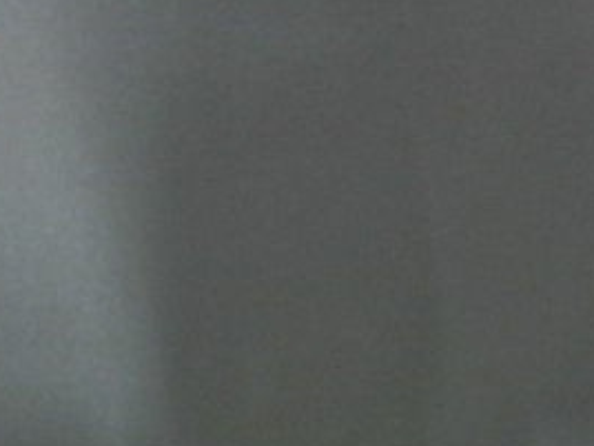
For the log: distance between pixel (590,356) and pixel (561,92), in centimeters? 4.6 cm
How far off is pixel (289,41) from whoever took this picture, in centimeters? 17.5 cm
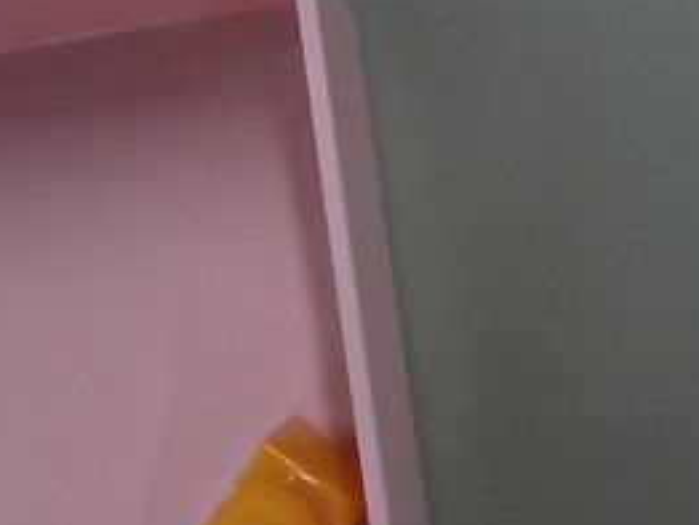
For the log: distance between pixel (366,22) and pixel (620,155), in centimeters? 8.1 cm
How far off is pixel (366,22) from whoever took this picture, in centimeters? 34.7 cm
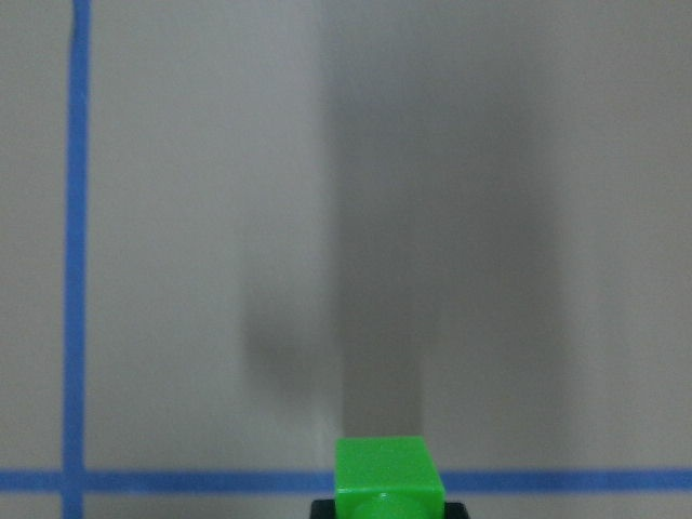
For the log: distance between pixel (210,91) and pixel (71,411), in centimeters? 16.1 cm
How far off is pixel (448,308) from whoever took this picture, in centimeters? 22.9 cm
